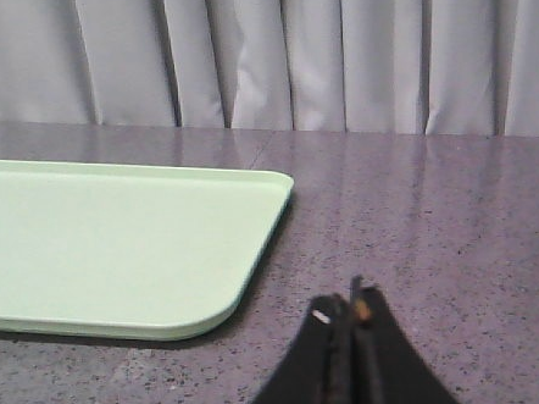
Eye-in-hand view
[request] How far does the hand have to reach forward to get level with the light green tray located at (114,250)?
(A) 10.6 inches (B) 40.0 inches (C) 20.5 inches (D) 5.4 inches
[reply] A
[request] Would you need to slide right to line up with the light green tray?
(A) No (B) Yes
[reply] A
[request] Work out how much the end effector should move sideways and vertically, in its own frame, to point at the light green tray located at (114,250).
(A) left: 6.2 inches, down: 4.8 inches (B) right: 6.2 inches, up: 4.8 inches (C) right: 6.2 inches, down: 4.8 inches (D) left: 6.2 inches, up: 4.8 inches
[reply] A
